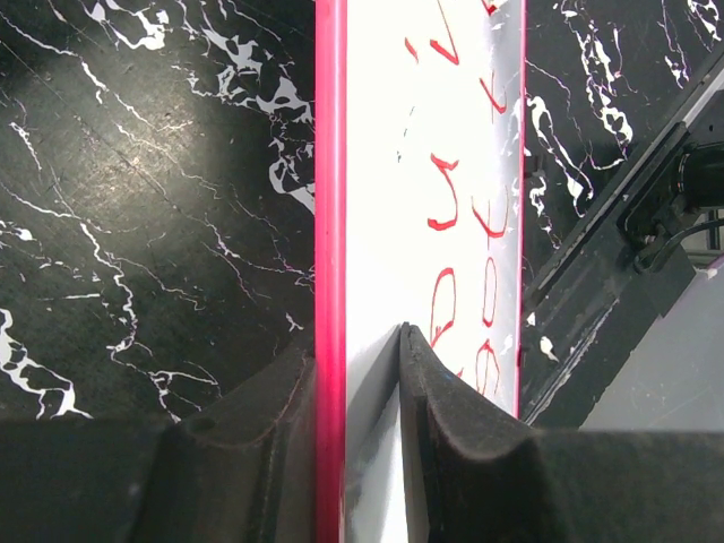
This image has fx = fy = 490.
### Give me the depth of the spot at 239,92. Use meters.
Somewhere near 0.304 meters.

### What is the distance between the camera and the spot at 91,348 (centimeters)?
Looks like 28.4 centimeters.

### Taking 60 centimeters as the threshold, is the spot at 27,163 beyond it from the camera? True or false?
False.

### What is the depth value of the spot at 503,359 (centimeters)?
Depth: 30.7 centimeters.

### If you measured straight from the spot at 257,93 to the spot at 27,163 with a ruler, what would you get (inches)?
Approximately 5.3 inches.

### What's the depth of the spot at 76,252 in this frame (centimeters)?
It's 27.7 centimeters away.

